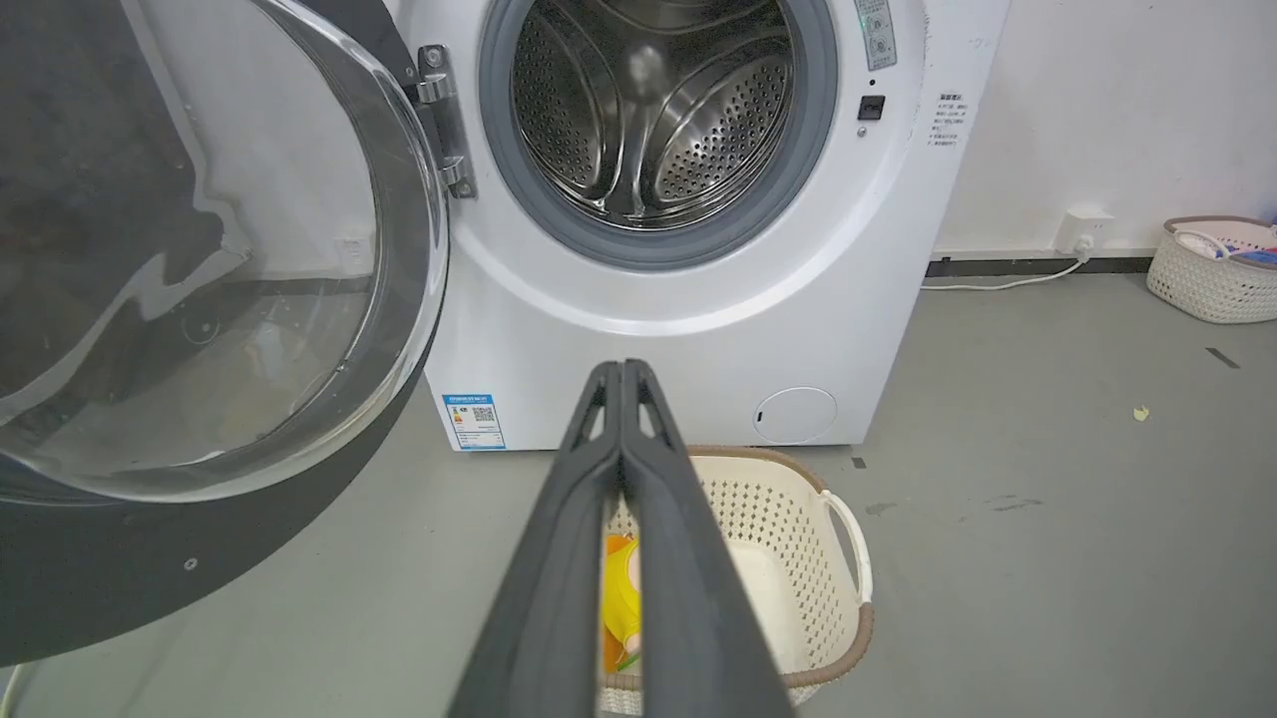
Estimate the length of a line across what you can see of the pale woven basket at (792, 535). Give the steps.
Actual span ≈ 22.8 cm
Edge pixels: (757, 449), (849, 671)
Apparent span = √((849 - 757)² + (671 - 449)²) = 240 px
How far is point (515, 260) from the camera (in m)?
0.56
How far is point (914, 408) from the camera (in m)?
0.81
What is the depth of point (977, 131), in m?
0.94
